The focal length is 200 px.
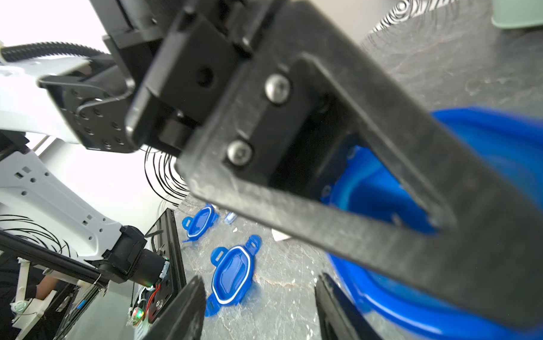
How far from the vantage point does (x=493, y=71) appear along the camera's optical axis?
0.259 m

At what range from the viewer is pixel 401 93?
46 mm

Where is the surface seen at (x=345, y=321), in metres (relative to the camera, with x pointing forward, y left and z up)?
(0.067, -0.024, -0.046)

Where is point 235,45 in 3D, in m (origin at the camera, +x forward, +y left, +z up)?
(0.065, 0.012, 0.038)

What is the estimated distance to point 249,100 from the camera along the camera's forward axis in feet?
0.196

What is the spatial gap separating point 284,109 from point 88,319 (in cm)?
86.6

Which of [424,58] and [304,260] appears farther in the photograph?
[424,58]

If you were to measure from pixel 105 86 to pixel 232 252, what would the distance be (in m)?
0.283

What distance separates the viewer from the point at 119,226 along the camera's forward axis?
38.1 centimetres

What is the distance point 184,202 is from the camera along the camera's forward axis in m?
0.657

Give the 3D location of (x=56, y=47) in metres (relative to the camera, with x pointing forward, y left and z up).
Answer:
(0.165, 0.188, 0.100)

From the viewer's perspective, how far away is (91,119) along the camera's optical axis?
0.149m

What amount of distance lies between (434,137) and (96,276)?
911 mm

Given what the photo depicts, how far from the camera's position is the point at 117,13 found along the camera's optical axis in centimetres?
11.6

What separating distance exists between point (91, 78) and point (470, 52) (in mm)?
451

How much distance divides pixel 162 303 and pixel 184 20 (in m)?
0.461

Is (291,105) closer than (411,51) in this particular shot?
Yes

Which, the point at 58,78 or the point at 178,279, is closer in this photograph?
the point at 58,78

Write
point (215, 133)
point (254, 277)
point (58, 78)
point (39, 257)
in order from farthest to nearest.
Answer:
point (39, 257) > point (254, 277) > point (58, 78) > point (215, 133)

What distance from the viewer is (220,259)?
34.8 cm

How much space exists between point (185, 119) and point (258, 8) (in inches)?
1.65

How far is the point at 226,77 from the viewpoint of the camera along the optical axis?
0.222ft

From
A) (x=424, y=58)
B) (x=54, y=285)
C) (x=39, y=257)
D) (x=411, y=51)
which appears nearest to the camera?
(x=424, y=58)
